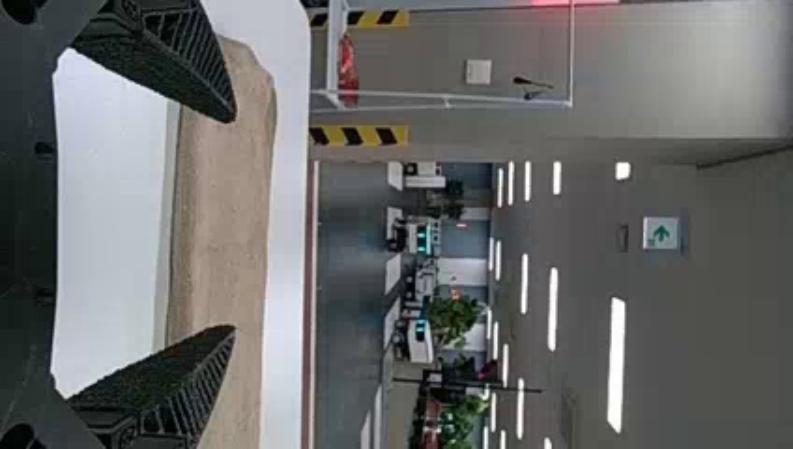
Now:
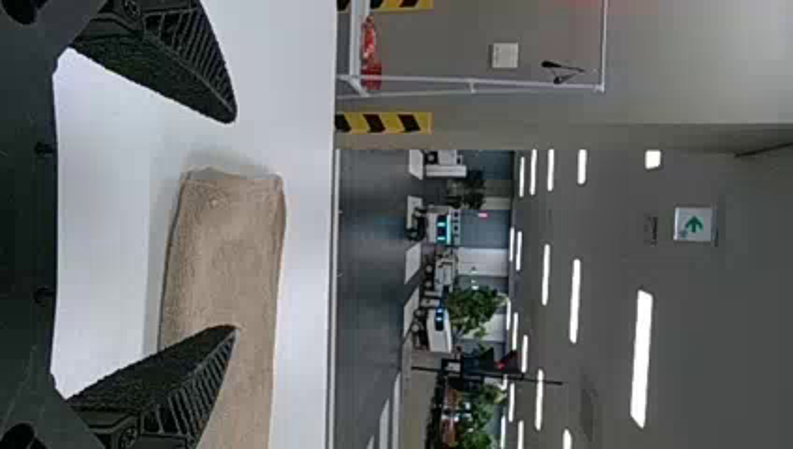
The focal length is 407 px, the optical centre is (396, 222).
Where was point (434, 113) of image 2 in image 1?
[411, 126]
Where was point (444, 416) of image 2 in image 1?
[426, 427]
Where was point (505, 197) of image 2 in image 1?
[484, 207]
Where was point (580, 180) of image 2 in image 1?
[555, 191]
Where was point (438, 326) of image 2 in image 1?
[419, 337]
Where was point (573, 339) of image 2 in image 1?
[551, 347]
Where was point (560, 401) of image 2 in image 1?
[540, 409]
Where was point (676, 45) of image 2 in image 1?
[638, 64]
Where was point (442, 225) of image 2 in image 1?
[422, 236]
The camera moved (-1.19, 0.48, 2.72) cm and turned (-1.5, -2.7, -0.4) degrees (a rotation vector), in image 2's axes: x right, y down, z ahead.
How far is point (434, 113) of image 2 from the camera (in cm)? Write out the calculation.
Match in image 1: (411, 126)
Lens distortion: small
Corrected for the turn = (411, 126) rotated by (1.5, 2.7, 0.4) degrees = (431, 115)
Parallax in x = 431 − 434 = -3 px, too small to triangulate
Estimated depth ≈ 209.7 cm
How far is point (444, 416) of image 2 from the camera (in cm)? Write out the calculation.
Match in image 1: (426, 427)
Lens distortion: small
Corrected for the turn = (426, 427) rotated by (1.5, 2.7, 0.4) degrees = (443, 415)
Parallax in x = 443 − 444 = -1 px, too small to triangulate
Estimated depth ≈ 1164.2 cm
